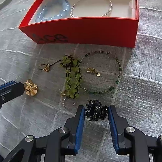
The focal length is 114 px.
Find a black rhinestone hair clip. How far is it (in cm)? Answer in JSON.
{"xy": [96, 110], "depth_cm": 11.8}
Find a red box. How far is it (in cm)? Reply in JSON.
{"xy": [85, 31], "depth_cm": 13.4}
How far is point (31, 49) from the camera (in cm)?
19.0
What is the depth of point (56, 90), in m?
0.16
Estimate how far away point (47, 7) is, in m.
0.16
